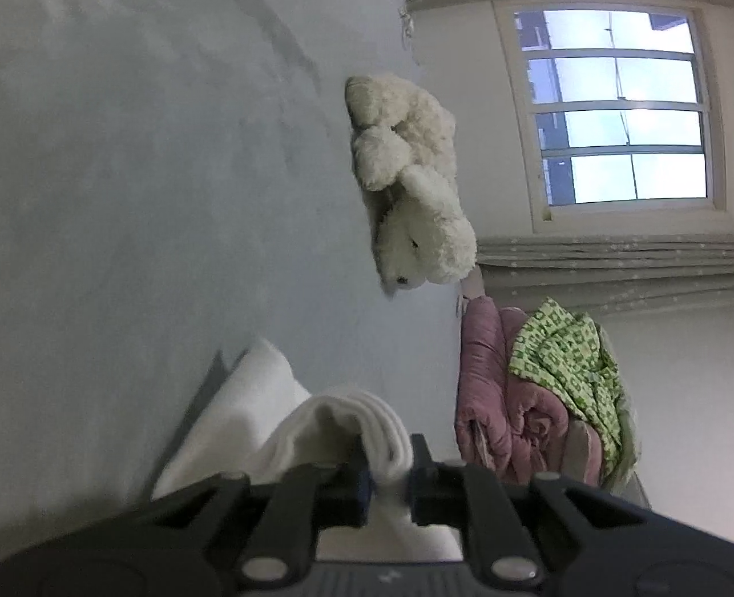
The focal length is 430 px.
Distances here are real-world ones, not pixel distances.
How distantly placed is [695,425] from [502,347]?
1138mm

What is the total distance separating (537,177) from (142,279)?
2.455 meters

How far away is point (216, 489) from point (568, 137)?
2.650 m

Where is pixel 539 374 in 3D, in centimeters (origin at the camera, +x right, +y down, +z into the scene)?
(43.9, 18.8, 101.1)

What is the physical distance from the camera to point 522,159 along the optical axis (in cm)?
220.6

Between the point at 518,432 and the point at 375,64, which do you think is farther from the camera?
the point at 518,432

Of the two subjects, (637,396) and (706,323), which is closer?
(637,396)

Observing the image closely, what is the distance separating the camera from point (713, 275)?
1.986m

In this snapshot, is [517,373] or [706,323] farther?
[706,323]

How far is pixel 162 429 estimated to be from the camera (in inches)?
5.46

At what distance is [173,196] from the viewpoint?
0.161 meters

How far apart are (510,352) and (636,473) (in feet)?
2.503

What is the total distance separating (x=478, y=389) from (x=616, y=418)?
0.443 meters

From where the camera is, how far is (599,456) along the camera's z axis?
0.946 metres

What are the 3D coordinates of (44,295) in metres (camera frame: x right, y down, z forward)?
(-0.094, -0.004, 0.098)

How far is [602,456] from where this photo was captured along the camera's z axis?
95.7 centimetres

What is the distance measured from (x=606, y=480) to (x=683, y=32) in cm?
266.7

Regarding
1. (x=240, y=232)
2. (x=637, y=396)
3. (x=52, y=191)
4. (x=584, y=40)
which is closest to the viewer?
(x=52, y=191)

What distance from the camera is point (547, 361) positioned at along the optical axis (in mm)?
1036

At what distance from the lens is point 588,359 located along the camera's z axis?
114.7 cm

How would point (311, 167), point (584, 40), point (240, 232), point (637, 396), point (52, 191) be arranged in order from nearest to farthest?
point (52, 191), point (240, 232), point (311, 167), point (637, 396), point (584, 40)

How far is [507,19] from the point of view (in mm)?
1919

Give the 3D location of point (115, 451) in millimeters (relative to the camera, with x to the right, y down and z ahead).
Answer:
(-83, 47, 115)
